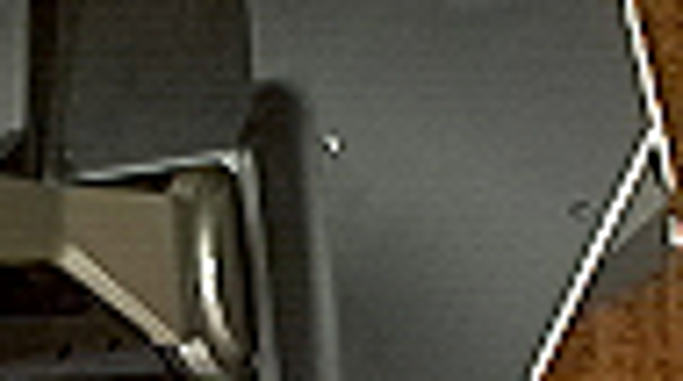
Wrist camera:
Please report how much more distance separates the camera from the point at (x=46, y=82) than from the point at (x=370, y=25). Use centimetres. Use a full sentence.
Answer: Along the optical axis, the point at (x=46, y=82) is offset behind the point at (x=370, y=25) by 7.9cm.
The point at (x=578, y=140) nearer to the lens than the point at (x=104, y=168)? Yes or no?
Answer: yes
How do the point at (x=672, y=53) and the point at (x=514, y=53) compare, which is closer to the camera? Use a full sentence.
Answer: Between the point at (x=514, y=53) and the point at (x=672, y=53), the nearer to the camera turns out to be the point at (x=514, y=53).
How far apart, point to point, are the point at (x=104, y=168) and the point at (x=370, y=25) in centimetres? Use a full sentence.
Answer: A straight line from the point at (x=104, y=168) to the point at (x=370, y=25) would be 22.4cm long.
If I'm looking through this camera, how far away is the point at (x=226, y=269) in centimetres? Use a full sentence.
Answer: Along the camera's viewing axis, the point at (x=226, y=269) is 34.5cm out.
